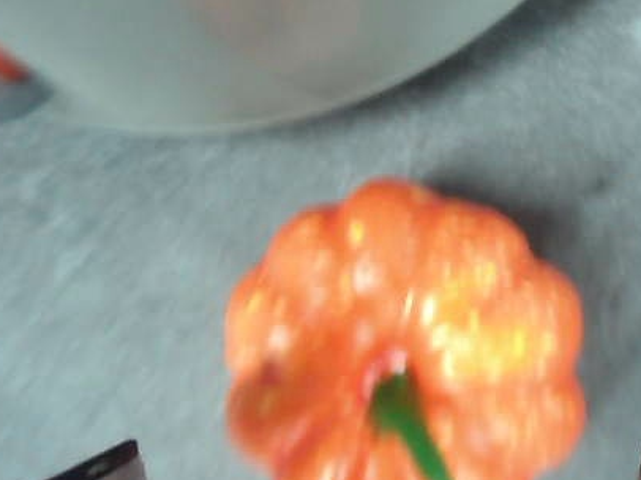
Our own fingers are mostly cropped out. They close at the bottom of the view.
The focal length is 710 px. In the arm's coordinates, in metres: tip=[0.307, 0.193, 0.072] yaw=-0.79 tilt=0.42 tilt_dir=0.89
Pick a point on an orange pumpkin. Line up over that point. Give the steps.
Orange pumpkin: at (404, 341)
Spot straight below the gripper: (395, 453)
Offset right in the picture: about 0.001 m
Offset up in the picture: about 0.023 m
Picture right, in the arm's axes = (cos(yaw), sin(yaw)) = (cos(-0.79), sin(-0.79)) = (0.704, -0.710)
Picture up, in the arm's axes = (-sin(yaw), cos(yaw)) = (0.710, 0.704)
Move = offset right * picture right + offset up * picture up = 0.001 * (0.704, -0.710) + 0.023 * (0.710, 0.704) = (0.017, 0.015) m
Target = tip + move = (0.307, 0.193) + (0.017, 0.015) = (0.324, 0.208) m
Length of the move = sqrt(0.017^2 + 0.015^2) = 0.023 m
Lined up before the move (within 0.02 m)? 0.023 >= 0.02, so no
